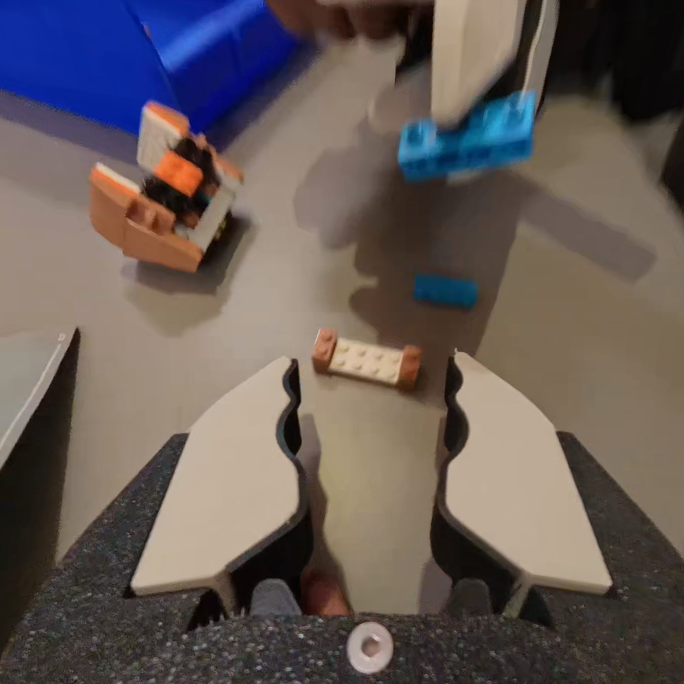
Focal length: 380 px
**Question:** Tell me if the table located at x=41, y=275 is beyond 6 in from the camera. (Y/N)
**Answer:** Y.

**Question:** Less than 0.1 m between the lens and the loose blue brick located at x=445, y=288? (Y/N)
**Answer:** N.

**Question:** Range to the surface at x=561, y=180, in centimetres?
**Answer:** 26.2 cm.

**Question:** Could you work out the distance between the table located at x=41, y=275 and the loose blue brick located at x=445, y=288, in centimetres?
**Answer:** Close to 20.7 cm.

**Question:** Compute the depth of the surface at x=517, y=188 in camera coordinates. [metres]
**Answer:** I'd say 0.258 m.

